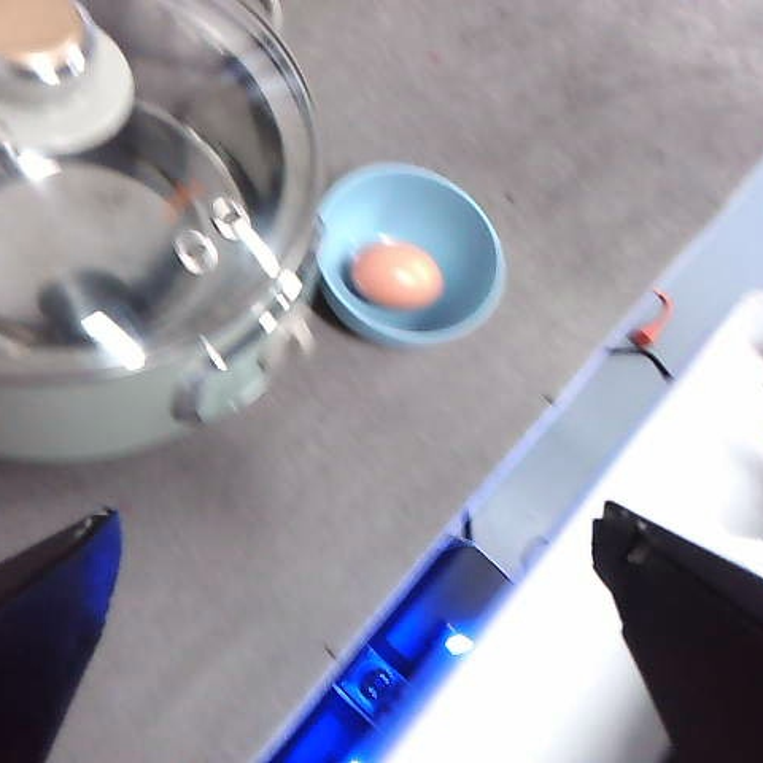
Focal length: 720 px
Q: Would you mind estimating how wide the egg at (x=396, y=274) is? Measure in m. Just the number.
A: 0.059
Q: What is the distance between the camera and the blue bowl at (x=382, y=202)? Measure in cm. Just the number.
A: 46.0
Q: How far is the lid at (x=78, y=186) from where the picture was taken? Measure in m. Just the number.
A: 0.409
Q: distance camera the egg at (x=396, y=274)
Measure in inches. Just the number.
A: 17.8
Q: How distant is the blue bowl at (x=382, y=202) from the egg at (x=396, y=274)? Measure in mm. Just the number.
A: 48
